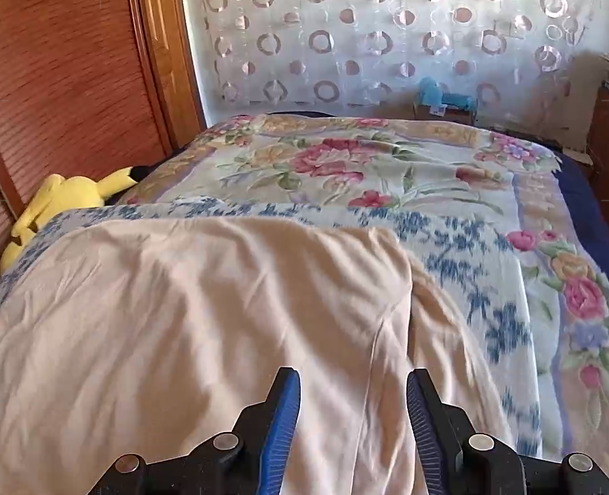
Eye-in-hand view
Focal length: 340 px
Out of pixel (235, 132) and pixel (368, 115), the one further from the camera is pixel (368, 115).
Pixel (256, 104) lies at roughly 2.06 meters from the camera.
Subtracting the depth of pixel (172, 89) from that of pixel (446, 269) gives -1.58 meters.
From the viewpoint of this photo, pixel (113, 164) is 1.05 meters away.
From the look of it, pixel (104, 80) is 0.93 meters from the camera.
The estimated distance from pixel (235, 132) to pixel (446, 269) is 1.20 meters.
